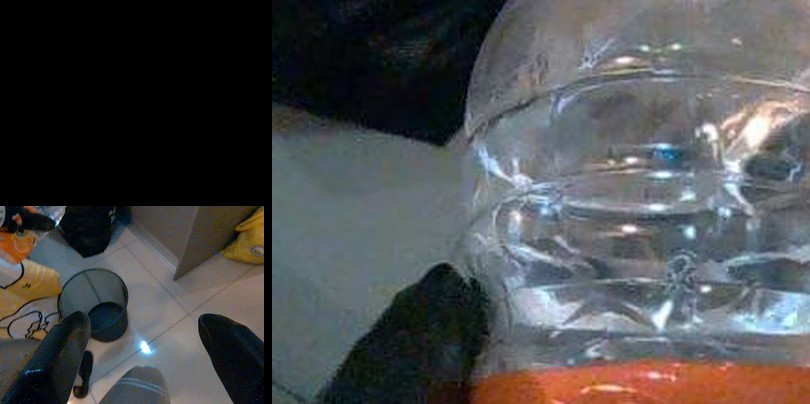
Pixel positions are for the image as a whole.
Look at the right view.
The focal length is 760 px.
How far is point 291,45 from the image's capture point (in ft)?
2.19

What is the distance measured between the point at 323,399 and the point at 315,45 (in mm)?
643

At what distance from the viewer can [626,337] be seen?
7.5 cm

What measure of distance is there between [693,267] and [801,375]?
0.02m

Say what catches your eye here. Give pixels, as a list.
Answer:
- clear plastic bottle (674, 304)

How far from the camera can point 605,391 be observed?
0.07m

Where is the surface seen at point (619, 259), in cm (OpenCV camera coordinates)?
(0.8, 0.6, 8.1)

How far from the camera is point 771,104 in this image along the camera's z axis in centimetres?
8.4

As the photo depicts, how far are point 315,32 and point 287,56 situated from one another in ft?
0.14

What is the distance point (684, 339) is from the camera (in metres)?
0.07

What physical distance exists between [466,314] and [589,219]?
18 mm

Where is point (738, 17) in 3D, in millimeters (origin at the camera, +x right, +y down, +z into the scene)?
(23, -22, 89)

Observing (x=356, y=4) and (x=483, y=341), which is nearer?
(x=483, y=341)

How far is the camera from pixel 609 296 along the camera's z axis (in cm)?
7.9

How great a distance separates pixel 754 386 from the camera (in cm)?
6.8

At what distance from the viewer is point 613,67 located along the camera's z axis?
8.7cm

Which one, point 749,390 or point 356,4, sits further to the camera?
point 356,4

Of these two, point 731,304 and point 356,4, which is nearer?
point 731,304
